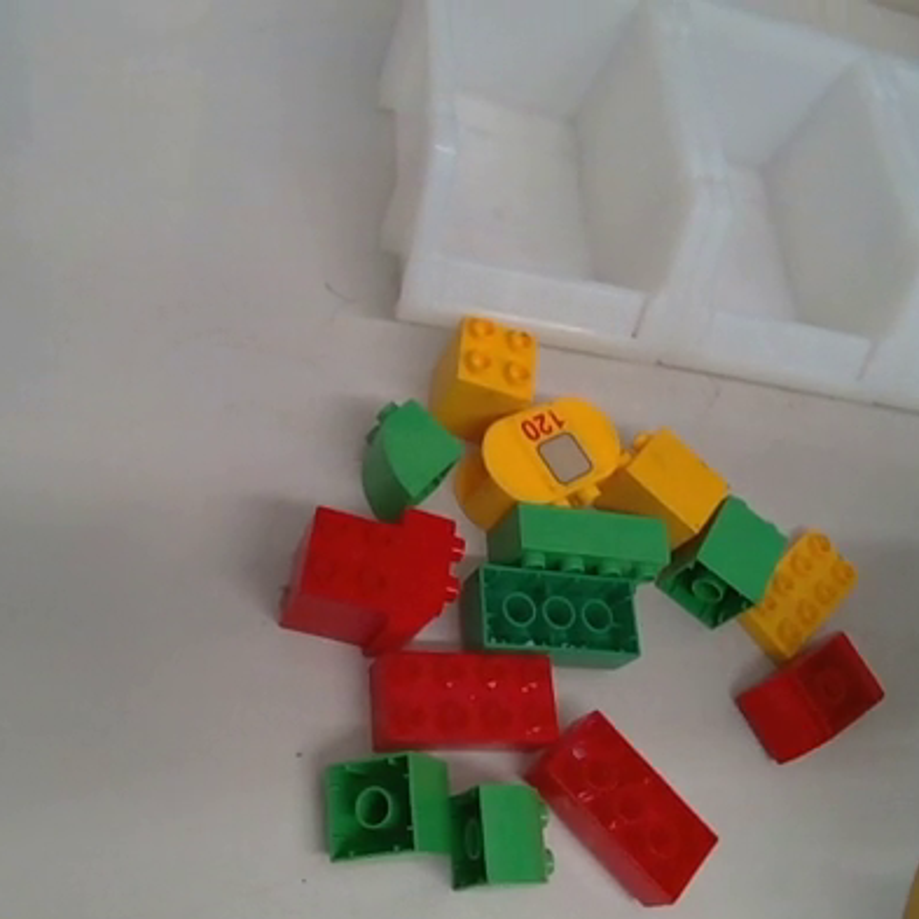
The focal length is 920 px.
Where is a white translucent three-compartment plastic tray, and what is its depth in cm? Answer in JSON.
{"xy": [695, 185], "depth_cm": 37.5}
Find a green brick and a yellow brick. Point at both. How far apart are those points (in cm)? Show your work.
Green brick: pixel (571, 618), depth ~ 34.2 cm
Yellow brick: pixel (814, 578), depth ~ 40.8 cm
Difference across the image ~ 11.9 cm
Depth difference = 40.8 - 34.2 = 6.6 cm
Total distance = sqrt(difference across the image**2 + depth difference**2) = sqrt(11.9**2 + 6.6**2) = 13.6 cm
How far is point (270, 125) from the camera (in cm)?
41.7
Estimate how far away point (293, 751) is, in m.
0.312
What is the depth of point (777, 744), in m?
0.368
